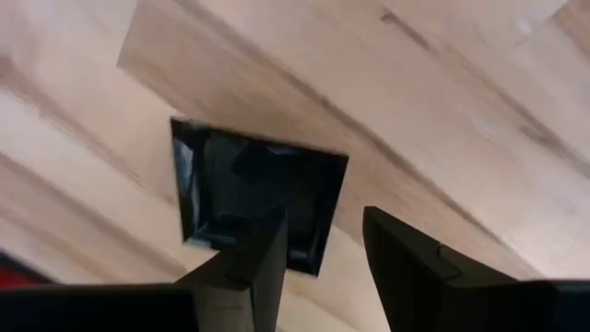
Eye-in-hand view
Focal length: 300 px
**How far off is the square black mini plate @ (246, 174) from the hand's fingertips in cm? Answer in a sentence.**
The fingertips are 4.3 cm from the square black mini plate @ (246, 174).

